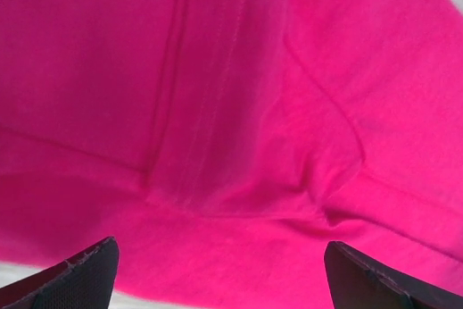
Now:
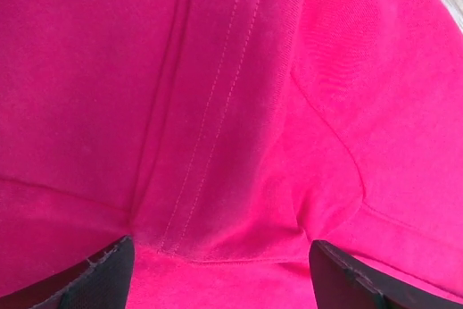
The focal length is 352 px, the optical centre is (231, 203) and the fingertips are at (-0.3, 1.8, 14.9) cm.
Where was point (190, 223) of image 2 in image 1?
[199, 180]
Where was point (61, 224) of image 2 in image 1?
[84, 181]
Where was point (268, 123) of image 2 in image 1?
[265, 86]
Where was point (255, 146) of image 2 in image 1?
[254, 107]
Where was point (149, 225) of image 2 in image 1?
[163, 183]
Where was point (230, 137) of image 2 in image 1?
[231, 100]
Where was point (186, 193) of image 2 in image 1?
[193, 154]
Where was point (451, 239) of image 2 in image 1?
[457, 205]
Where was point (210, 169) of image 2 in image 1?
[215, 131]
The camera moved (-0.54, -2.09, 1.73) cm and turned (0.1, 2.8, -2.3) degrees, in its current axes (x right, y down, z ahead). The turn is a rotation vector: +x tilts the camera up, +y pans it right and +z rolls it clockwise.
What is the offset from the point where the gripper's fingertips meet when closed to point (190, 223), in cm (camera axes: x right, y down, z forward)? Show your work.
Match in image 1: (199, 180)
Lens distortion: small
With the camera's turn undone = (199, 180) rotated by (-0.1, -2.8, 2.3) degrees = (183, 179)
Parallax in y = 179 − 223 = -44 px
Pixels from centre = 179 − 203 = -24 px
Depth = (focal length × move down − pixels from centre × move ahead) ÷ parallax = (352 × (-2.09) − (-24) × 1.73) ÷ (-44) = (-735.68 − (-41.52)) ÷ (-44) = -694.16 ÷ (-44) = 15.8 cm
Right of the camera = (x − centre x) × depth ÷ focal length = (190 − 231) × 15.8 ÷ 352 = -1.8 cm
Down from the camera = (y − centre y) × depth ÷ focal length = (223 − 203) × 15.8 ÷ 352 = 0.9 cm
Offset = (right, down, depth) − fingertips = (-1.8, 0.9, 15.8) − (-0.3, 1.8, 14.9) = (-1.5, -0.9, 0.9) cm
Is that point where the fingertips would close? maybe
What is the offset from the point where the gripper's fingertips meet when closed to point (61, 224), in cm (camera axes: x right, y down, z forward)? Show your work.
Match in image 1: (84, 181)
Lens distortion: small
With the camera's turn undone = (84, 181) rotated by (-0.1, -2.8, 2.3) degrees = (64, 175)
Parallax in y = 175 − 224 = -49 px
Pixels from centre = 175 − 203 = -28 px
Depth = (focal length × move down − pixels from centre × move ahead) ÷ parallax = (352 × (-2.09) − (-28) × 1.73) ÷ (-49) = (-735.68 − (-48.44)) ÷ (-49) = -687.24 ÷ (-49) = 14.0 cm
Right of the camera = (x − centre x) × depth ÷ focal length = (61 − 231) × 14.0 ÷ 352 = -6.8 cm
Down from the camera = (y − centre y) × depth ÷ focal length = (224 − 203) × 14.0 ÷ 352 = 0.8 cm
Offset = (right, down, depth) − fingertips = (-6.8, 0.8, 14.0) − (-0.3, 1.8, 14.9) = (-6.5, -1.0, -0.9) cm
Is that point where the fingertips would close? no
